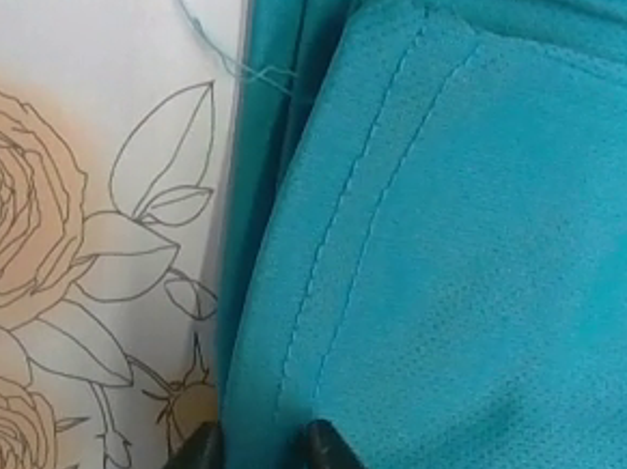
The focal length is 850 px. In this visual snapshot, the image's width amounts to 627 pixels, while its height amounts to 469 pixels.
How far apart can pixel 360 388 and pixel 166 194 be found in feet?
0.153

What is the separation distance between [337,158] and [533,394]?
0.056 m

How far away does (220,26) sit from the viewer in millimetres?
141

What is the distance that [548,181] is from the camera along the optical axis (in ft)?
0.479

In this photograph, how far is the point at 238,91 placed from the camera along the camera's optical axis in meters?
0.143

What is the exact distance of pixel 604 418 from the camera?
0.508ft

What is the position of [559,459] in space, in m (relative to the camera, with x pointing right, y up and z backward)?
(0.045, -0.041, -0.153)

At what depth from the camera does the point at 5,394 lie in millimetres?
141

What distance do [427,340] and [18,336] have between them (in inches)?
2.75

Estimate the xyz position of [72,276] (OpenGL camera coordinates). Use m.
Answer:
(-0.041, -0.007, -0.141)

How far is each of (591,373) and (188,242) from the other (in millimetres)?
76

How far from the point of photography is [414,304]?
0.145 m

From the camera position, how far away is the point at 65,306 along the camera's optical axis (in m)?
0.141

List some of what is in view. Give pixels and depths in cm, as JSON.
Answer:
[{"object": "teal shirt", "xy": [615, 278], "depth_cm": 15.3}]

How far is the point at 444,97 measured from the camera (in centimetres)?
13.9
